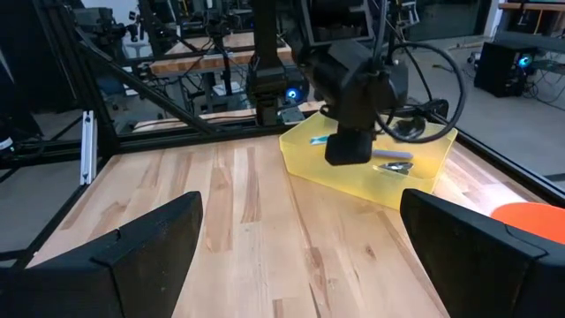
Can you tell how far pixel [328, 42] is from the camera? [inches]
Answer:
12.1 inches, roughly.
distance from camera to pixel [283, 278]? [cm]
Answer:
33.5 centimetres, roughly.
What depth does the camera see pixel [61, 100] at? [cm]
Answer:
Depth: 357.2 centimetres.
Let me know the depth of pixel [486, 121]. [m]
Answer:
It's 2.543 metres away.
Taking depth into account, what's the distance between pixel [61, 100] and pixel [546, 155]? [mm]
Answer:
Just about 4921 millimetres.
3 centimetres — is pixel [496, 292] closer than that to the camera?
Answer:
nope
